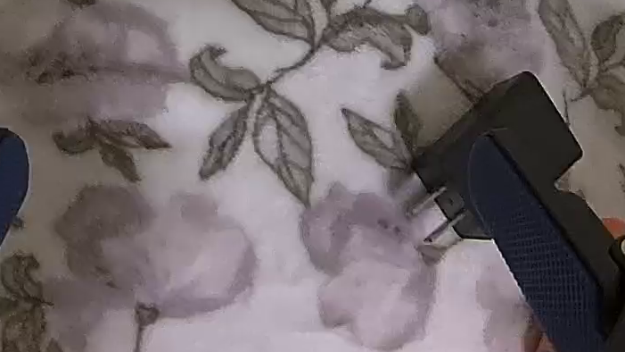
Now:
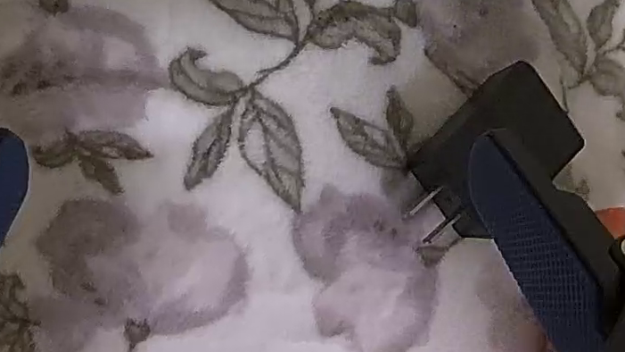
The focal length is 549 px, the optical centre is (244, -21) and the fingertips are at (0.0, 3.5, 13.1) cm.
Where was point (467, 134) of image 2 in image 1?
[469, 138]
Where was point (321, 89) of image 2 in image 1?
[333, 90]
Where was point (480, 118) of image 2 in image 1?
[483, 123]
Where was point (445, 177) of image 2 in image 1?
[447, 179]
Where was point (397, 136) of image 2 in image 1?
[404, 138]
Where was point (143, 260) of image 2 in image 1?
[155, 247]
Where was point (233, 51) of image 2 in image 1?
[251, 50]
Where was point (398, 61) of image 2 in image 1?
[408, 66]
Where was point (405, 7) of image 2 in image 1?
[417, 15]
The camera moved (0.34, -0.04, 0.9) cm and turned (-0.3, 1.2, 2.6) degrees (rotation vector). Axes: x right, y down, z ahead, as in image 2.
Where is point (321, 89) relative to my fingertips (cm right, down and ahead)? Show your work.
Same point in image 1: (333, 90)
Lens distortion: small
Corrected for the turn = (333, 90) rotated by (0.3, -1.2, -2.6) degrees = (326, 83)
Disparity in y = 83 − 89 = -6 px, too small to triangulate
Estimated depth ≈ 19.1 cm
Right of the camera = (x − centre x) × depth / focal length = (321 − 244) × 19.1 / 549 = 2.7 cm
Down from the camera = (y − centre y) × depth / focal length = (89 − (-21)) × 19.1 / 549 = 3.8 cm
Offset = (right, down, depth) − fingertips = (2.7, 3.8, 19.1) − (0.0, 3.5, 13.1) = (2.7, 0.3, 6.0) cm
Between the fingers? no
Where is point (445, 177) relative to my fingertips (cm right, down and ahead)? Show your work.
Same point in image 1: (447, 179)
Lens distortion: too large to triangulate
Estimated depth ≈ 16.1 cm
Right of the camera ≈ 6.5 cm
Down from the camera ≈ 6.4 cm
Offset = (right, down, depth) − fingertips = (6.5, 6.4, 16.1) − (0.0, 3.5, 13.1) = (6.5, 2.9, 3.0) cm
Between the fingers? no
